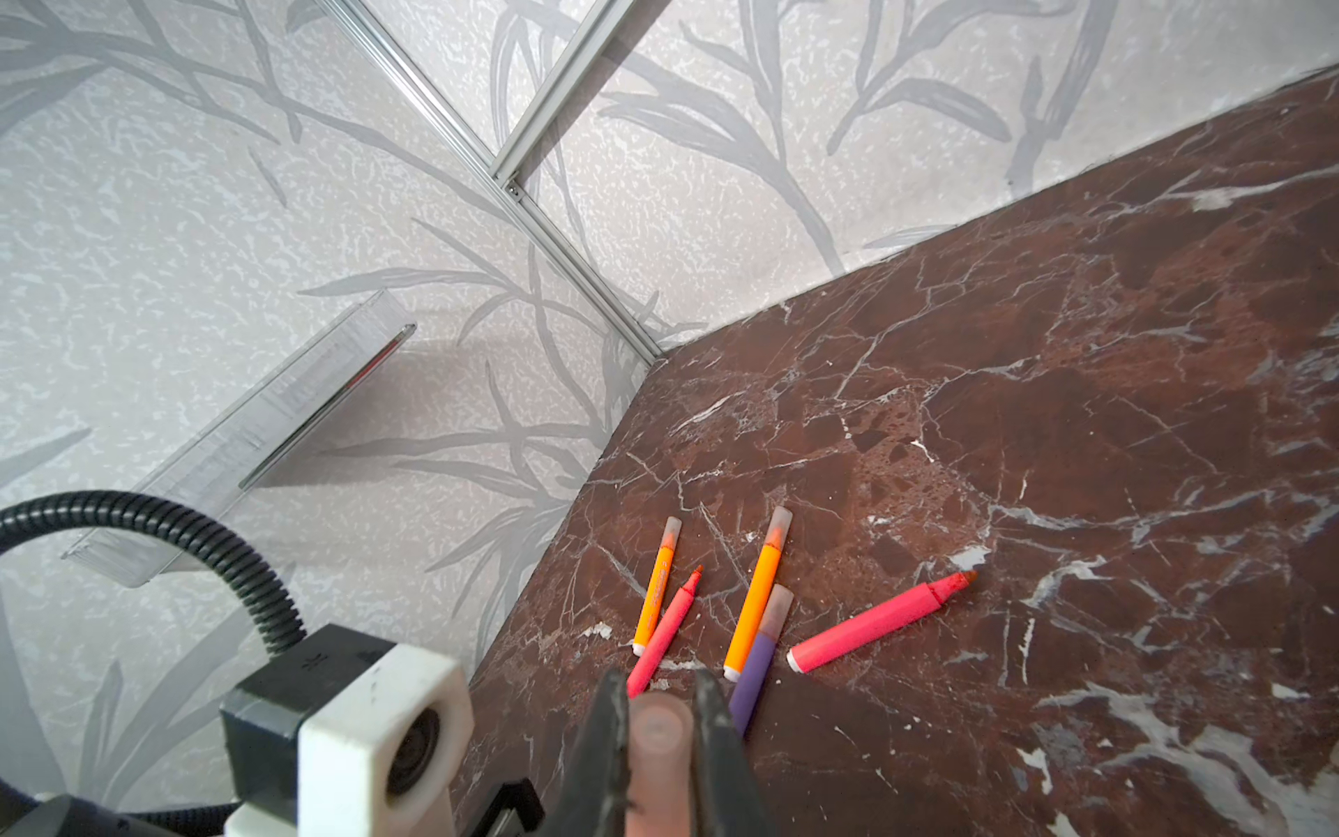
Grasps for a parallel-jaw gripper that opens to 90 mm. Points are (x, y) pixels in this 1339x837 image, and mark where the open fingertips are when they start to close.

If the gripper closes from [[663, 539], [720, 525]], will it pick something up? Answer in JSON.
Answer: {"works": false, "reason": "off_balance"}

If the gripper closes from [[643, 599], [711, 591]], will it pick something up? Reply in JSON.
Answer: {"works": true}

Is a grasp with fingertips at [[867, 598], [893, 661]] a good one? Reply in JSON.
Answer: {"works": true}

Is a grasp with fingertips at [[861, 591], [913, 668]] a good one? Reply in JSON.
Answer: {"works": true}

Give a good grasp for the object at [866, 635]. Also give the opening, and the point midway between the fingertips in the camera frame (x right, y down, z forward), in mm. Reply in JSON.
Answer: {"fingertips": [[869, 604], [892, 653]], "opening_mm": 33, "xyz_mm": [142, 119, 292]}

